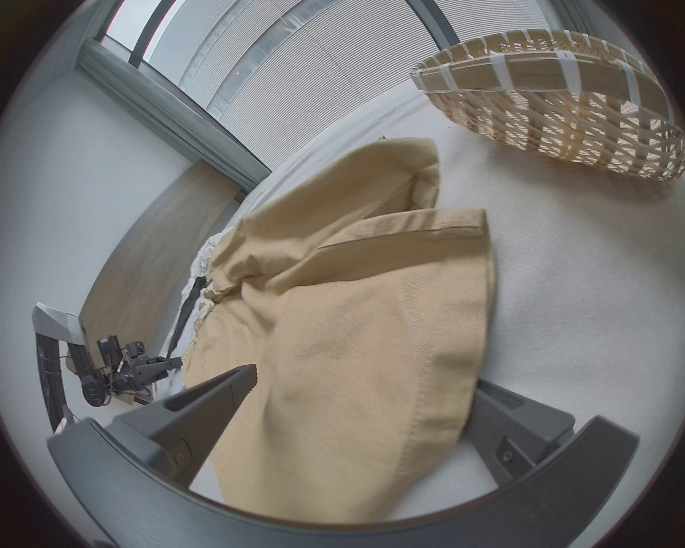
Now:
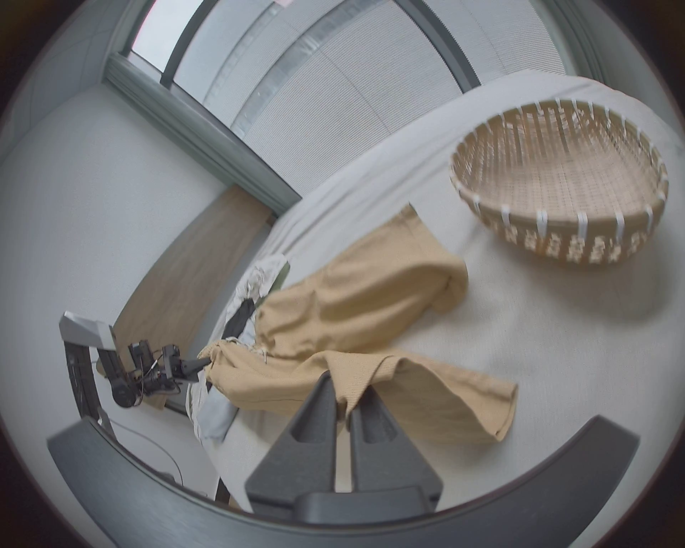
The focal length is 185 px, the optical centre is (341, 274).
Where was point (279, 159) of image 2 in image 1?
[249, 131]
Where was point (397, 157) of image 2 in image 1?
[370, 113]
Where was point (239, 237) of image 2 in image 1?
[205, 215]
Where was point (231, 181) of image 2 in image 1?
[198, 158]
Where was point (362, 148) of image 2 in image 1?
[337, 117]
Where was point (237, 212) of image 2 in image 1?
[202, 189]
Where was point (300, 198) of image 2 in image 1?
[270, 172]
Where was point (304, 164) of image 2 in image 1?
[275, 135]
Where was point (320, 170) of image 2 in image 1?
[292, 141]
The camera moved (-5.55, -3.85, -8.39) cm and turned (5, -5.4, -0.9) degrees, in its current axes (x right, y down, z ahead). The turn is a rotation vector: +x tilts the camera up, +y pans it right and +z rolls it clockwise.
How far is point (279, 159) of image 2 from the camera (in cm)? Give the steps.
Same point in image 1: (249, 131)
Lens distortion: too large to triangulate
Estimated depth ≈ 119.5 cm
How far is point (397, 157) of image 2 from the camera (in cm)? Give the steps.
Same point in image 1: (370, 113)
Lens distortion: too large to triangulate
Estimated depth ≈ 53.9 cm
